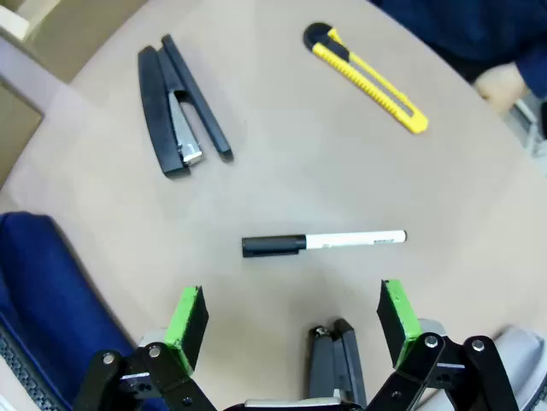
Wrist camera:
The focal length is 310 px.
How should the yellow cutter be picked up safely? By the handle, blade retracted
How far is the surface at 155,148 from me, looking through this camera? 21.9 cm
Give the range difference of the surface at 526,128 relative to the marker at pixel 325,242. 102.5 cm
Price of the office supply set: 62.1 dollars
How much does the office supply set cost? 62.1 dollars
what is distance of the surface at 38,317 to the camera 16.6 cm
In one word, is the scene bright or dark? Bright
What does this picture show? A robot gripper with green-tipped jaws faces a light table holding a stapler, a yellow utility knife, a marker and a few other items.
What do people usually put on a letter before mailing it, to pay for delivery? A postage stamp
